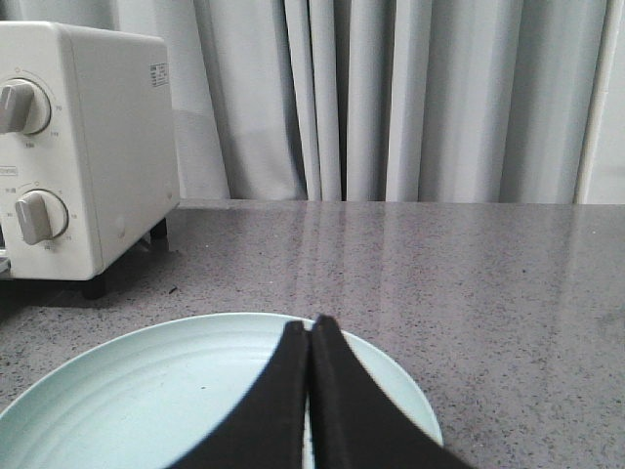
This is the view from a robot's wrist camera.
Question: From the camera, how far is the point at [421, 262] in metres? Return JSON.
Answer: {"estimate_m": 0.460}

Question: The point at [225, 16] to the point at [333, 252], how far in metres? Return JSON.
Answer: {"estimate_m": 0.382}

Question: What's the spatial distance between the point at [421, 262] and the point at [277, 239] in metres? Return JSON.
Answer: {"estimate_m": 0.156}

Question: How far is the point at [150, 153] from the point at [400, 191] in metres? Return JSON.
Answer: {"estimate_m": 0.358}

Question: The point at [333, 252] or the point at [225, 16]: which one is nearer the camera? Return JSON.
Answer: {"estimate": "point at [333, 252]"}

